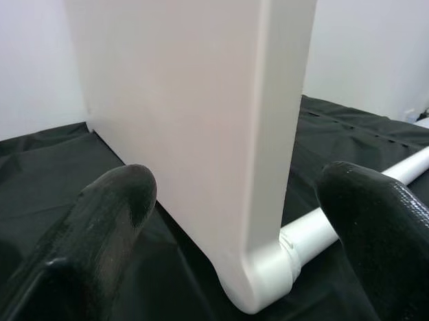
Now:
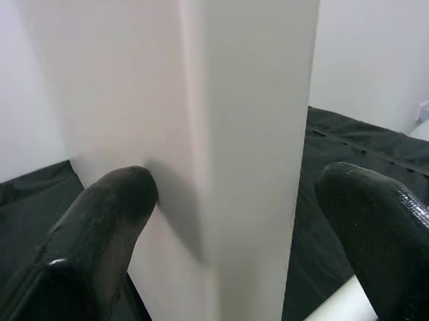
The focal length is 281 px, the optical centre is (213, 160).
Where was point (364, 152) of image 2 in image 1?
[352, 128]
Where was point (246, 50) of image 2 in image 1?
out of view
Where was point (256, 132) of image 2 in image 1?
out of view
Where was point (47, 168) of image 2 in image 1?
[64, 127]
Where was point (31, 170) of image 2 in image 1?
[49, 127]
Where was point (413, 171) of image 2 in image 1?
[394, 142]
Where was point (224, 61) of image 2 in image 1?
out of view
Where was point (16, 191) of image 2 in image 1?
[37, 141]
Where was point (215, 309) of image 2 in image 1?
[255, 101]
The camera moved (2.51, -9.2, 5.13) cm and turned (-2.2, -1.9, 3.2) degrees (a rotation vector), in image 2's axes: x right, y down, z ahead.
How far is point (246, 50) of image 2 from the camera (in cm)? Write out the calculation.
In image 1: out of view, so can't triangulate
Estimated depth ≈ 6.4 cm
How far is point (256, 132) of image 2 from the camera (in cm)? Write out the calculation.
In image 1: out of view, so can't triangulate
Estimated depth ≈ 7.4 cm
